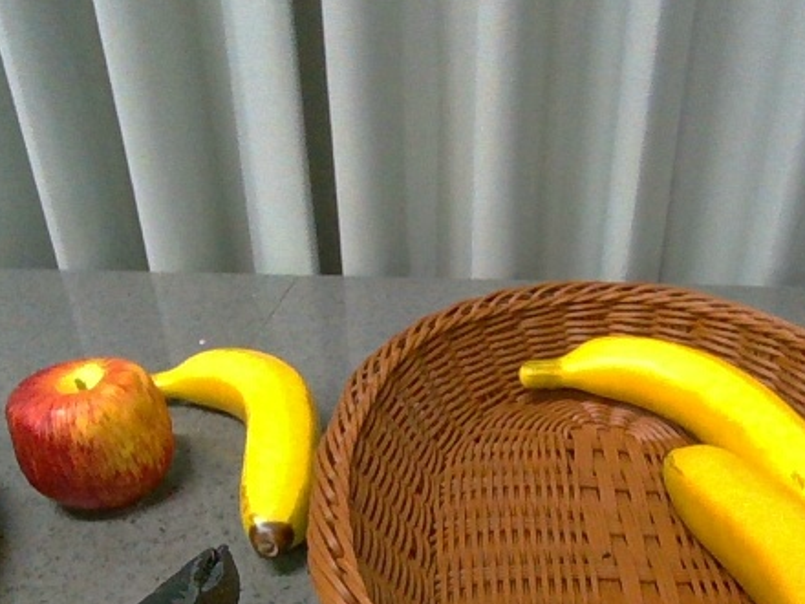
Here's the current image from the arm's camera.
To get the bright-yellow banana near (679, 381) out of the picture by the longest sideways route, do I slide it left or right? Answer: left
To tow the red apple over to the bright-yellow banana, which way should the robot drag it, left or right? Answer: right
